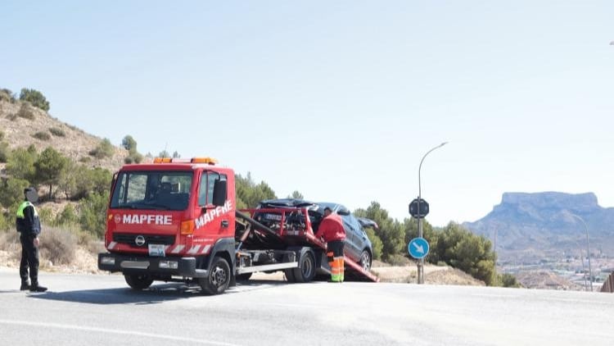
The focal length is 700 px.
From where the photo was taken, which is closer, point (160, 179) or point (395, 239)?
point (160, 179)

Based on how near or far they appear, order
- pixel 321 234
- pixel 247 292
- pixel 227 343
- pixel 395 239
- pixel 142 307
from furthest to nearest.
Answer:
pixel 395 239 → pixel 321 234 → pixel 247 292 → pixel 142 307 → pixel 227 343

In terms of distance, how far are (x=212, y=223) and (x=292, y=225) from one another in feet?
13.4

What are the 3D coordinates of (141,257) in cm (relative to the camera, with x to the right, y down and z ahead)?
(-309, 158, 1307)

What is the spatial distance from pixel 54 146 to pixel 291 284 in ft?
151

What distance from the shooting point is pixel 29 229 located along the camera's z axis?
13211mm

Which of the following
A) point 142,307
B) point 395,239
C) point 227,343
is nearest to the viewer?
point 227,343

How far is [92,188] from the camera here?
152 feet

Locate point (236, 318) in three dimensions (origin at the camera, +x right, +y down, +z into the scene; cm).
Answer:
(-107, 219, 1057)

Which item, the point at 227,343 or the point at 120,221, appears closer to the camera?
the point at 227,343

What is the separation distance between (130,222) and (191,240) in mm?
1211

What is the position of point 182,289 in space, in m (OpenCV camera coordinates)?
(-2.64, 2.49, 14.93)

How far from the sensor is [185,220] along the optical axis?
12.8 metres

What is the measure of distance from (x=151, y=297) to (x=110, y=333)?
4.42 metres

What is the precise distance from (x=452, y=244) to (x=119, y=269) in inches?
1585

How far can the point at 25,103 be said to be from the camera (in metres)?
66.1

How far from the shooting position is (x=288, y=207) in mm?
17516

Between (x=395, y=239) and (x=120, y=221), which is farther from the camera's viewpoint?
(x=395, y=239)

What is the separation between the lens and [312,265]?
1748 centimetres

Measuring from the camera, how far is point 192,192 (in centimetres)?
1291

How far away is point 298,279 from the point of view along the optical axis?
16.9 metres

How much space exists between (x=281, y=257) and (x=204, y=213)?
3.69 metres

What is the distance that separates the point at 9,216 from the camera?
35.8m
